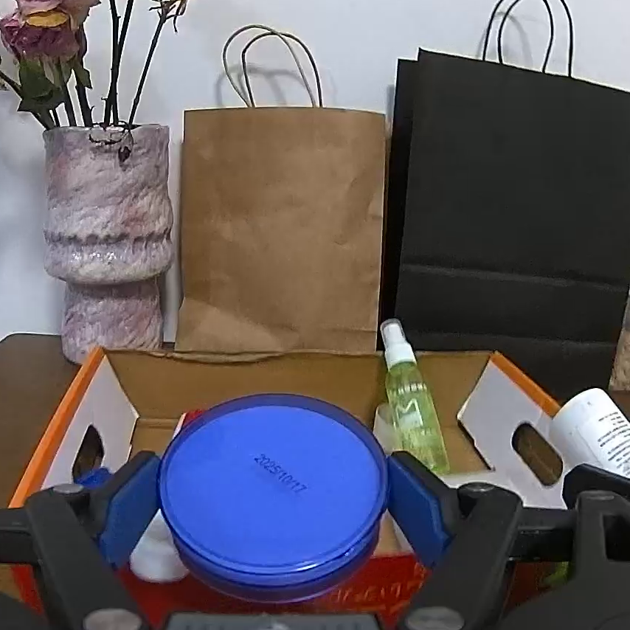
If the wrist rolled 180 degrees so the camera is upside down, would the white ribbed cap @ [399, 352] show up to the right or left of the round blue lid?

Left.

Viewed upside down, would the white ribbed cap @ [399, 352] look higher in the photo than the round blue lid?

No.

Would the white ribbed cap @ [399, 352] need a longer hook than the round blue lid to pull it in to the camera?

Yes.

Suppose a leash fixed at the camera lets a toy go as far as the white ribbed cap @ [399, 352] at most. Could the toy get to the round blue lid?

Yes.

If the round blue lid is to end up where the white ribbed cap @ [399, 352] is now, must it go right or left in the camera view?

Right.

